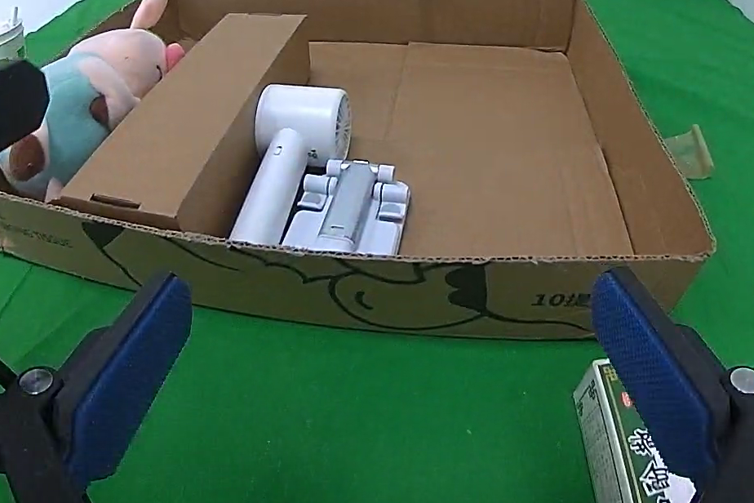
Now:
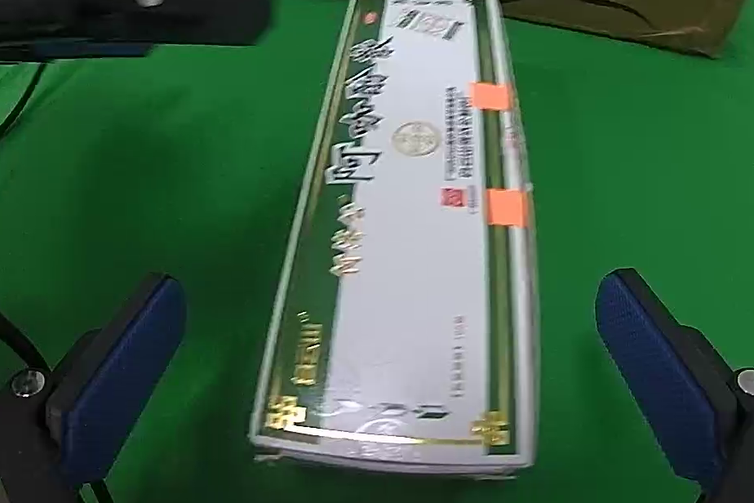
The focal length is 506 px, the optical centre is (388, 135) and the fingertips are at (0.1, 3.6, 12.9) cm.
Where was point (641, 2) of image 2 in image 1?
[577, 317]
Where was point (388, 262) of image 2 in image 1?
out of view
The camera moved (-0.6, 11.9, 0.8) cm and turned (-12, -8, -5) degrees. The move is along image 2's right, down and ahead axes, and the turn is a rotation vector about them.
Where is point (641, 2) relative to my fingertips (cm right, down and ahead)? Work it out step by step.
Match in image 1: (577, 317)
Lens distortion: too large to triangulate
Estimated depth ≈ 22.2 cm
Right of the camera ≈ 12.5 cm
Down from the camera ≈ -6.6 cm
From the fingertips = (right, down, depth) - fingertips = (12.5, -6.6, 22.2) - (0.1, 3.6, 12.9) = (12.4, -10.2, 9.3) cm
Between the fingers? no
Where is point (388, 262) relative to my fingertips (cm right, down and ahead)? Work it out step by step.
Match in image 1: out of view, so can't triangulate
Estimated depth ≈ 11.9 cm
Right of the camera = (x - centre x) · depth / focal length = (388 - 388) · 11.9 / 506 = 0.0 cm
Down from the camera = (y - centre y) · depth / focal length = (262 - 135) · 11.9 / 506 = 3.0 cm
From the fingertips = (right, down, depth) - fingertips = (0.0, 3.0, 11.9) - (0.1, 3.6, 12.9) = (-0.1, -0.6, -1.0) cm
Between the fingers? yes
